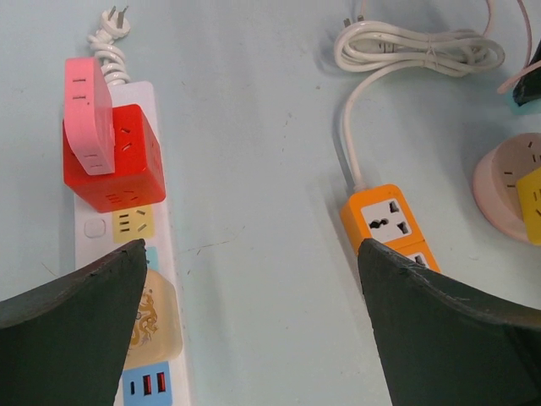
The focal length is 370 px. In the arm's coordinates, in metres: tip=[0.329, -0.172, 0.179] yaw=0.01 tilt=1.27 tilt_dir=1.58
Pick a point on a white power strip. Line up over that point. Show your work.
White power strip: pixel (134, 93)
Where the gripper would land: (252, 305)
Gap right in the image ≈ -0.113 m
Gap up in the image ≈ 0.194 m
Image right, in the arm's axes = (cos(yaw), sin(yaw)) = (cos(0.01), sin(0.01)) = (1.000, 0.010)
Image up, in the arm's axes = (-sin(yaw), cos(yaw)) = (-0.010, 1.000)
Move = gap right × image right + gap up × image up = -0.113 × (1.000, 0.010) + 0.194 × (-0.010, 1.000) = (-0.115, 0.193) m
New position = tip + move = (0.329, -0.172) + (-0.115, 0.193) = (0.214, 0.021) m
Length of the move = √((-0.115)² + 0.193²) = 0.225 m
Lined up before moving (within 0.02 m)? 0.225 ≥ 0.02, so no
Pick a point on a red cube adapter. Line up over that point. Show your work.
Red cube adapter: pixel (132, 188)
Where the gripper would land: (252, 305)
Gap right in the image ≈ -0.090 m
Gap up in the image ≈ 0.078 m
Image right, in the arm's axes = (cos(yaw), sin(yaw)) = (cos(0.01), sin(0.01)) = (1.000, 0.010)
Image up, in the arm's axes = (-sin(yaw), cos(yaw)) = (-0.010, 1.000)
Move = gap right × image right + gap up × image up = -0.090 × (1.000, 0.010) + 0.078 × (-0.010, 1.000) = (-0.091, 0.077) m
New position = tip + move = (0.329, -0.172) + (-0.091, 0.077) = (0.238, -0.095) m
Length of the move = √((-0.091)² + 0.077²) = 0.119 m
Lined up before moving (within 0.02 m)? 0.119 ≥ 0.02, so no
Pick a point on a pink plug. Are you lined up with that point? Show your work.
Pink plug: pixel (87, 96)
Where the gripper would land: (252, 305)
Gap right in the image ≈ -0.095 m
Gap up in the image ≈ 0.098 m
Image right, in the arm's axes = (cos(yaw), sin(yaw)) = (cos(0.01), sin(0.01)) = (1.000, 0.010)
Image up, in the arm's axes = (-sin(yaw), cos(yaw)) = (-0.010, 1.000)
Move = gap right × image right + gap up × image up = -0.095 × (1.000, 0.010) + 0.098 × (-0.010, 1.000) = (-0.096, 0.097) m
New position = tip + move = (0.329, -0.172) + (-0.096, 0.097) = (0.233, -0.075) m
Length of the move = √((-0.096)² + 0.097²) = 0.136 m
Lined up (within 0.02 m)? 0.136 ≥ 0.02, so no
